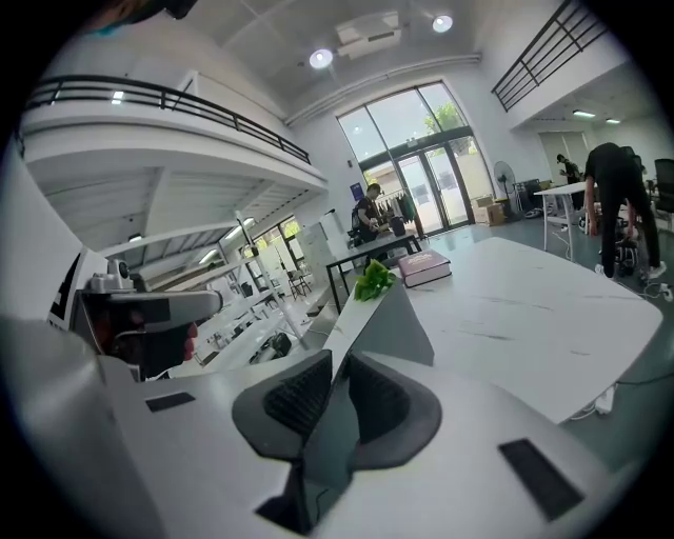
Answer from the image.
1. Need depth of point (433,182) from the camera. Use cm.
Along the camera's viewing axis, point (433,182) is 363.5 centimeters out.
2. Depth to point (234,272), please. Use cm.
The camera sees point (234,272) at a depth of 190.4 centimeters.
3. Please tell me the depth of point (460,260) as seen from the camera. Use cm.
The camera is separated from point (460,260) by 52.3 centimeters.
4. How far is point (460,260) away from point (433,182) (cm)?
The real-world distance between point (460,260) and point (433,182) is approximately 441.4 centimeters.
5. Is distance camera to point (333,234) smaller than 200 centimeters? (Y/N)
N
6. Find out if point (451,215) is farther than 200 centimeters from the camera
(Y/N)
Y
